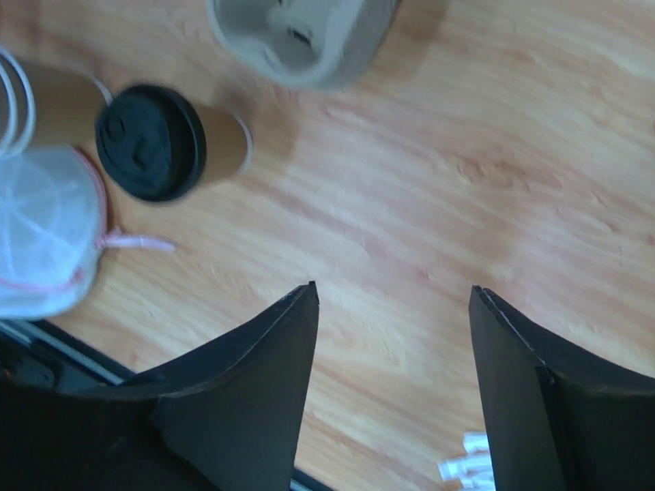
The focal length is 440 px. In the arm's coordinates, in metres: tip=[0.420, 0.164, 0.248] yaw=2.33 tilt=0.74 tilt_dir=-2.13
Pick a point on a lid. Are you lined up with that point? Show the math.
Lid: at (149, 128)
Spot straight below the gripper: (457, 219)
Gap right in the image ~ -0.205 m
Gap up in the image ~ 0.072 m
Image right, in the arm's axes = (cos(yaw), sin(yaw)) = (cos(2.33), sin(2.33)) = (-0.688, 0.725)
Image up, in the arm's axes = (-sin(yaw), cos(yaw)) = (-0.725, -0.688)
Move = gap right * image right + gap up * image up = -0.205 * (-0.688, 0.725) + 0.072 * (-0.725, -0.688) = (0.089, -0.198) m
New position = tip + move = (0.420, 0.164) + (0.089, -0.198) = (0.509, -0.034) m
Length of the move = sqrt(0.089**2 + (-0.198)**2) = 0.217 m
Lined up (within 0.02 m)? 0.217 >= 0.02, so no
